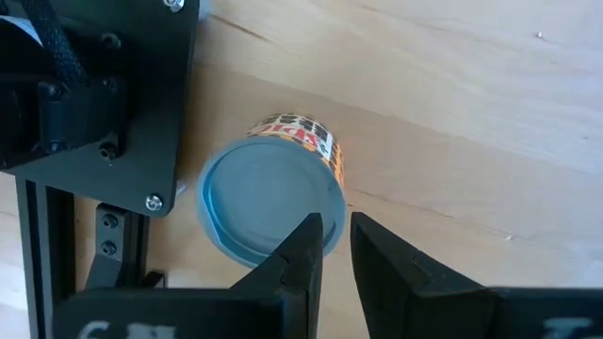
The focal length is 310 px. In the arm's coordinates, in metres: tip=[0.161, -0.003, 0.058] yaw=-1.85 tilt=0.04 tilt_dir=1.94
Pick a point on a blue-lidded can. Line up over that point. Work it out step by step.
Blue-lidded can: pixel (268, 201)
Spot straight below the gripper: (330, 204)
Offset right in the picture ~ -0.026 m
Offset up in the picture ~ -0.002 m
Picture right, in the arm's axes = (cos(yaw), sin(yaw)) = (cos(-1.85), sin(-1.85)) = (-0.276, -0.961)
Picture up, in the arm's axes = (-sin(yaw), cos(yaw)) = (0.961, -0.276)
Move = offset right * picture right + offset up * picture up = -0.026 * (-0.276, -0.961) + (-0.002) * (0.961, -0.276) = (0.005, 0.026) m
Target = tip + move = (0.161, -0.003) + (0.005, 0.026) = (0.166, 0.023) m
Length of the move = sqrt(0.005**2 + 0.026**2) = 0.026 m
Already lined up (within 0.02 m)? 0.026 >= 0.02, so no
